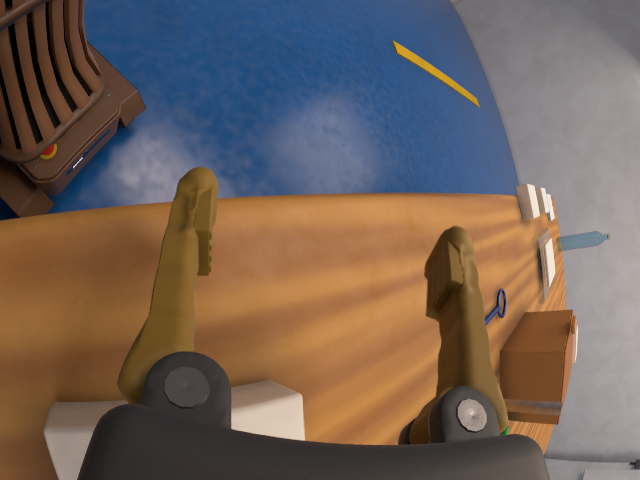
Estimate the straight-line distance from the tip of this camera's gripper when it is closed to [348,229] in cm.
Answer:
10.3

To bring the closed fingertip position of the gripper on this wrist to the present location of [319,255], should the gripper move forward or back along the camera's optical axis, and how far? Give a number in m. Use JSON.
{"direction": "forward", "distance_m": 0.079}

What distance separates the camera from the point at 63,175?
1.688 ft

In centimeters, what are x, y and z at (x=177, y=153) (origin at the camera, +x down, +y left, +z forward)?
(-27.2, 44.9, 86.4)

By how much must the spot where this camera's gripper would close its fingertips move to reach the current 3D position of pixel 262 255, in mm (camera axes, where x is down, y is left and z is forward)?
(18, 40, 50)

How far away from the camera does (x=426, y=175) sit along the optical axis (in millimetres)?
1844

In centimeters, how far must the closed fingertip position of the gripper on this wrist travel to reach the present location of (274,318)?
8.2

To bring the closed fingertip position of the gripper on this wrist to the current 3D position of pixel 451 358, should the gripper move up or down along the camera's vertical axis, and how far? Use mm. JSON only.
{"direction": "down", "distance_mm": 45}

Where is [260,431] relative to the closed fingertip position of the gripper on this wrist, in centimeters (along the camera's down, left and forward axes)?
(10.3, 3.4, -0.7)

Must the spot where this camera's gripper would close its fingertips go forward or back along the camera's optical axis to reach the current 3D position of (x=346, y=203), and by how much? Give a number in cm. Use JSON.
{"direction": "forward", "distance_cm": 10.5}

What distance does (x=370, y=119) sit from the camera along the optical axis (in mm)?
1540

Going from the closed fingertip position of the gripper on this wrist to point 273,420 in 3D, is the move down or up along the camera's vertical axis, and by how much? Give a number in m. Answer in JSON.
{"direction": "down", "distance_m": 0.099}

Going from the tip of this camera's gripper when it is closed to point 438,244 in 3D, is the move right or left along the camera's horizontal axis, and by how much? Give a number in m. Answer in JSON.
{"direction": "right", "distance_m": 0.050}

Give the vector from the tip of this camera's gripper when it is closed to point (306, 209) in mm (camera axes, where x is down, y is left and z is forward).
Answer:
(-13, 14, 77)

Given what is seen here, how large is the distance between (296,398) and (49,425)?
0.121 m

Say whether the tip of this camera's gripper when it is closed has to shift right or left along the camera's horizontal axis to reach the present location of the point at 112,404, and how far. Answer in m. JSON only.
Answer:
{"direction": "left", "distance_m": 0.104}

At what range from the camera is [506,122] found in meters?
3.882

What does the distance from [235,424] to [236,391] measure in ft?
0.093

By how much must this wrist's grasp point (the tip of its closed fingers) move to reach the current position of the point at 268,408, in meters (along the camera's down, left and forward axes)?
(0.091, 0.030, -0.001)
